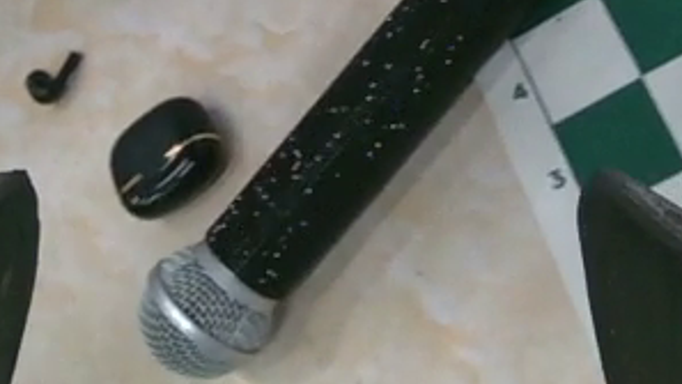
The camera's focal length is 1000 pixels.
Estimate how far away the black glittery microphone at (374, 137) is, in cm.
37.1
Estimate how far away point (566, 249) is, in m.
0.35
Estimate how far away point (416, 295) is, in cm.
37.3
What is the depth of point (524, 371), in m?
0.34
